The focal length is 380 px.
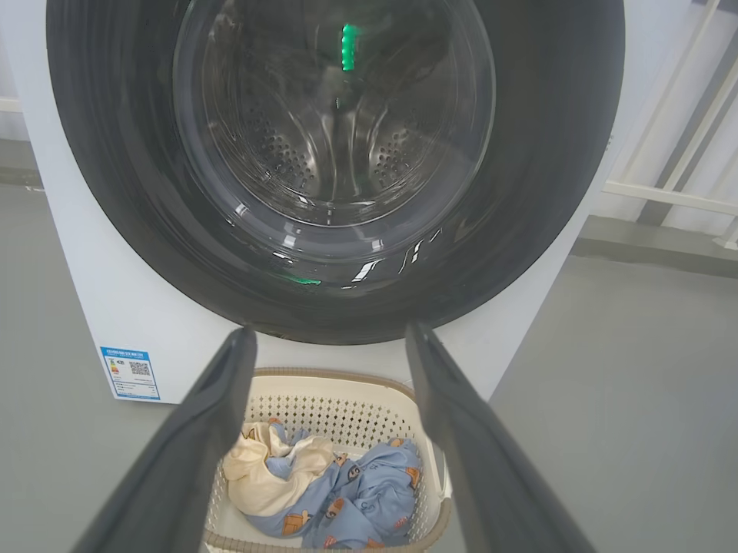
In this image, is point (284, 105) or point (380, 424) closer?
point (284, 105)

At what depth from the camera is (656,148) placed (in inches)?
49.75

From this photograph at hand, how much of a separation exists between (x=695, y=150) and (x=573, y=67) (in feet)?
4.171

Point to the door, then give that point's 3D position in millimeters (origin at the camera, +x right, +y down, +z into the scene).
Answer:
(543, 191), at (161, -79, 363)

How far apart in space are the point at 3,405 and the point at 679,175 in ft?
5.959

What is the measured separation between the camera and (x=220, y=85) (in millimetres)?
346

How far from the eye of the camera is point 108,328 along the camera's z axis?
474 mm

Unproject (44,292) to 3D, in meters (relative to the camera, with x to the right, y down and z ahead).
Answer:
(-0.672, 0.034, 0.735)

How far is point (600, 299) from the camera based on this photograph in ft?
3.507

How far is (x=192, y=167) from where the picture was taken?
369 mm

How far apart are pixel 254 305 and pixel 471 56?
0.325m

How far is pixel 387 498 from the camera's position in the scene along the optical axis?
1.441ft

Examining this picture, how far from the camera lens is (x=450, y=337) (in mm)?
523

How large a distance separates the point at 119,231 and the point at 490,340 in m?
0.469

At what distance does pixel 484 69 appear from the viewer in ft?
1.062

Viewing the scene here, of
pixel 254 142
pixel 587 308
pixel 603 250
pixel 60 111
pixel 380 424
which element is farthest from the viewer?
pixel 603 250

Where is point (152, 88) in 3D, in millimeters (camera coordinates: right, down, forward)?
(-190, -166, 316)

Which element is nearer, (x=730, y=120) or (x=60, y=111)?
(x=60, y=111)
